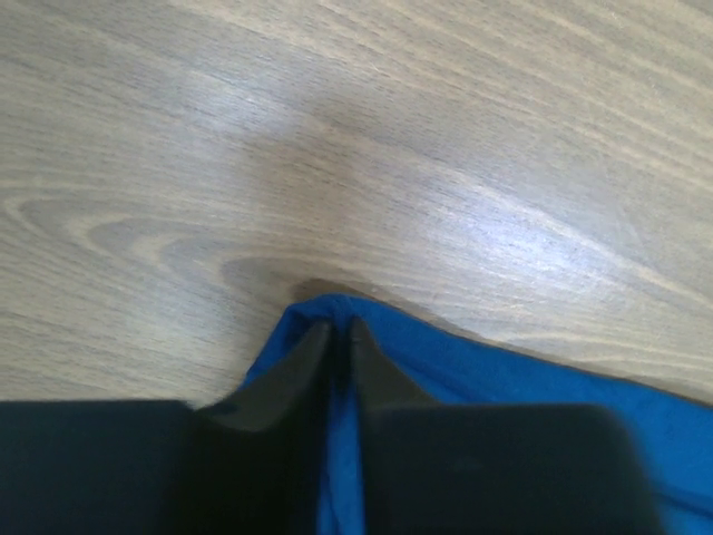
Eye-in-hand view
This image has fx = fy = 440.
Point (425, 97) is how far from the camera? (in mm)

Around 152 mm.

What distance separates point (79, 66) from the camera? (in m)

Around 0.135 m.

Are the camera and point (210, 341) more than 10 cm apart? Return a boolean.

True

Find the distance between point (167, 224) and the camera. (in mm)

Around 150 mm.

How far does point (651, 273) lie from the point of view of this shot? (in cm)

Around 18.1 cm.

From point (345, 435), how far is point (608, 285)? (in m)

Around 0.124 m.

